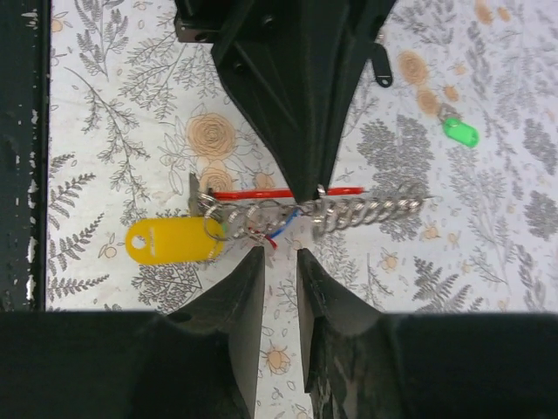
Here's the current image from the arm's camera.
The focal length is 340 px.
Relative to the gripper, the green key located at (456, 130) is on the right.
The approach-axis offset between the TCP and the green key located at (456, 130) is 8.7 inches.
